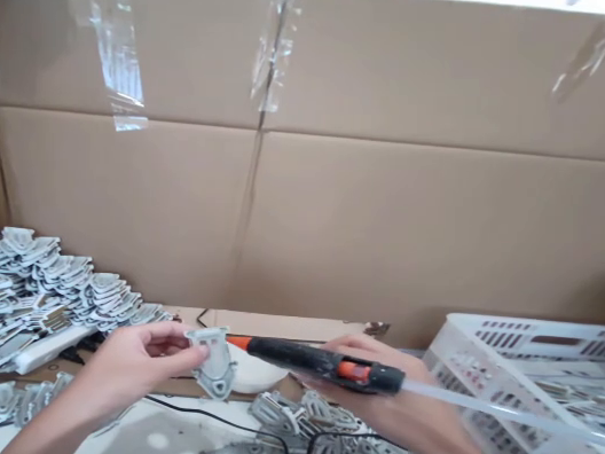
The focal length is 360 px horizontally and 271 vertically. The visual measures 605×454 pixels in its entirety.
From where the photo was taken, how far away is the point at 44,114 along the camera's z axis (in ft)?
1.459

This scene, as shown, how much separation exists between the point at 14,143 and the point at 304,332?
0.668m

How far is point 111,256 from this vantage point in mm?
526

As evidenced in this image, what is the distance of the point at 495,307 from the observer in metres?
0.680

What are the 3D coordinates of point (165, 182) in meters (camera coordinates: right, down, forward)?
(-0.192, -0.086, 0.507)

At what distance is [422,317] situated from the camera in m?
0.674

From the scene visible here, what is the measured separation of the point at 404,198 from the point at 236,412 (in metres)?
0.460

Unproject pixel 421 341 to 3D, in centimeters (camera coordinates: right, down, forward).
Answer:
(21.9, 28.3, 69.8)

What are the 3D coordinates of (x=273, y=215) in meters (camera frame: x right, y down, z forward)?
(-0.044, -0.021, 0.551)

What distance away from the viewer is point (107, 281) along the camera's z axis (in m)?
0.474

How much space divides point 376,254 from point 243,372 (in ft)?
1.033

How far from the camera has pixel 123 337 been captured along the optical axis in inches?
8.83

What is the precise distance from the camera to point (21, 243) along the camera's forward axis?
42.4 cm

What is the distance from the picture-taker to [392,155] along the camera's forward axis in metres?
0.550

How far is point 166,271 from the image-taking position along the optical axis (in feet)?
1.817

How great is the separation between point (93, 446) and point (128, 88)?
1.863 feet

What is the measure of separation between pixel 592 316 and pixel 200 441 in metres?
0.708

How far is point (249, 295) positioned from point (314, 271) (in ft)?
0.395
